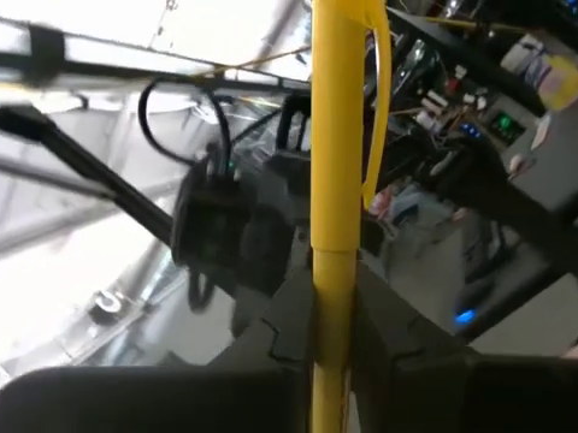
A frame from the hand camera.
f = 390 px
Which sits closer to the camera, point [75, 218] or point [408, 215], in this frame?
point [75, 218]
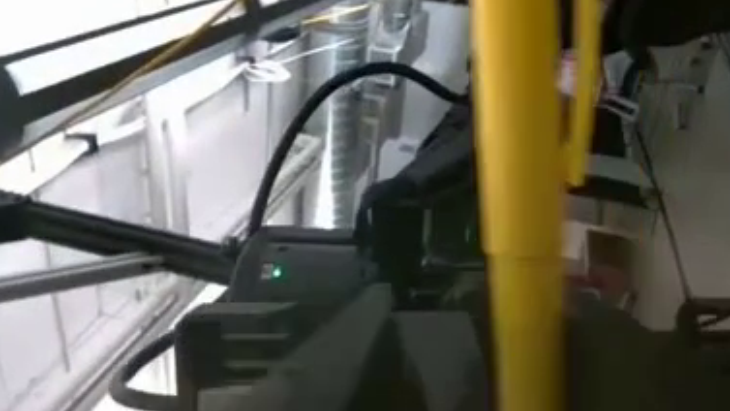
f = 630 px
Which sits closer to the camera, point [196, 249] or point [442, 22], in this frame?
point [196, 249]
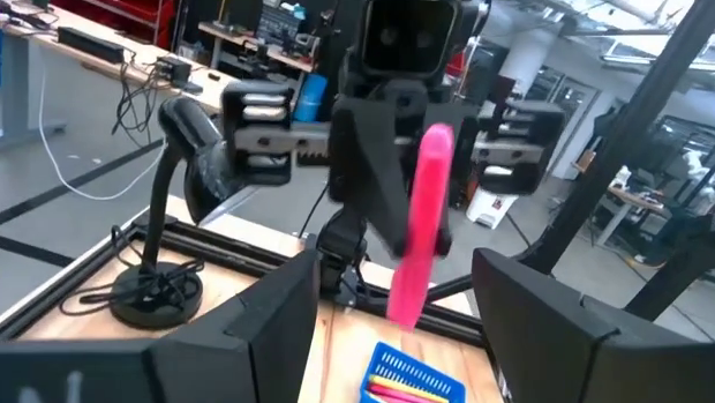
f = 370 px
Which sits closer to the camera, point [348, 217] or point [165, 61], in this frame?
point [348, 217]
